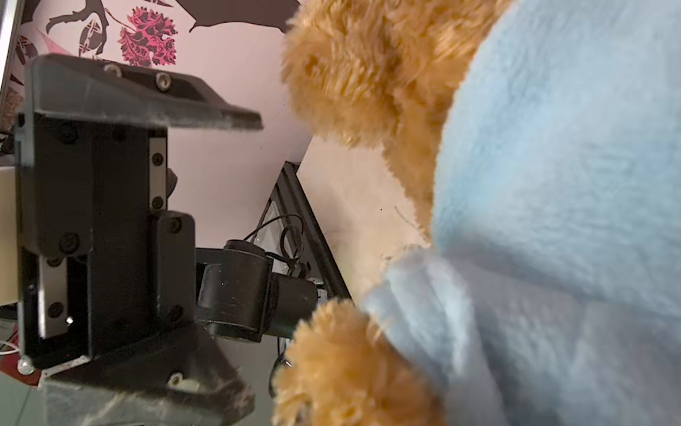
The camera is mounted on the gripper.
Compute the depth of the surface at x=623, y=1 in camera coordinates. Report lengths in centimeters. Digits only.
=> 7.0
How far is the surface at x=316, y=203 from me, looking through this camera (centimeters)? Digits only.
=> 58.9
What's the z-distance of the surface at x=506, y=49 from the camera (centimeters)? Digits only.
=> 7.8
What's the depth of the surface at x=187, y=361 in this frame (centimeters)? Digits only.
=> 16.8
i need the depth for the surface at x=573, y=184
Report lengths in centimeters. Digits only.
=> 7.2
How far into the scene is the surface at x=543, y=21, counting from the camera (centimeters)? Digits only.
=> 7.4
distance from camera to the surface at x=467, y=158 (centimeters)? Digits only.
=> 8.3
